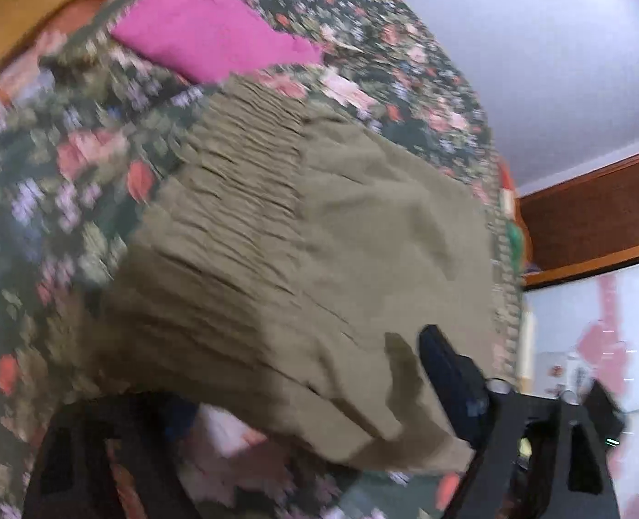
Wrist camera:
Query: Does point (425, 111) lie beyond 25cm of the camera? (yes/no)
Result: yes
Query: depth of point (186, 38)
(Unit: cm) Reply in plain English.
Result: Along the camera's viewing axis, point (186, 38) is 20.0cm out.
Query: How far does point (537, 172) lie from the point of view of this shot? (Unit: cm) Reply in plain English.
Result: The z-distance from the camera to point (537, 172) is 169.5cm.
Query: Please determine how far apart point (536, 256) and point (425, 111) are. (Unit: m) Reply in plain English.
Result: The distance of point (536, 256) from point (425, 111) is about 1.915m.
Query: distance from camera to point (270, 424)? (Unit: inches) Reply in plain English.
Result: The distance from the camera to point (270, 424) is 3.4in.
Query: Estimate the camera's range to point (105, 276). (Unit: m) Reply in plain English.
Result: The depth of point (105, 276) is 0.096m.
